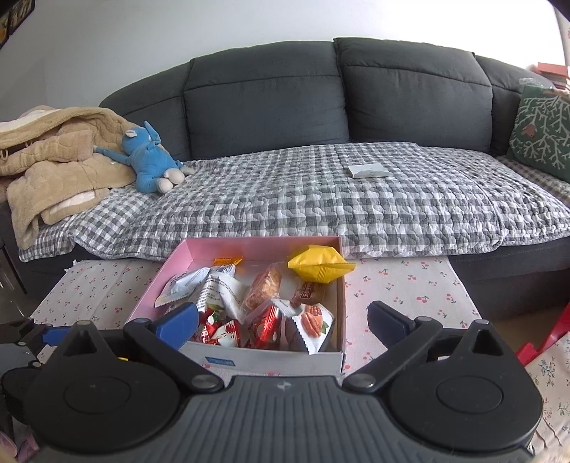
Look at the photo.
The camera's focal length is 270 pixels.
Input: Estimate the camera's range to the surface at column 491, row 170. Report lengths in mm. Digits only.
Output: 535
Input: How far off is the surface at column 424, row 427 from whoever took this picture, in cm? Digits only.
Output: 3.7
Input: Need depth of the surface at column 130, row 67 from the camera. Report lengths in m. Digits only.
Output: 0.943
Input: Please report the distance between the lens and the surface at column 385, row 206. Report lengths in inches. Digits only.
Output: 16.0
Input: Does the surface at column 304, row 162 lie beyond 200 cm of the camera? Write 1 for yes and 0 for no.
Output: 0
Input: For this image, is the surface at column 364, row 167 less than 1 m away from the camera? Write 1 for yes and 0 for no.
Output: 1
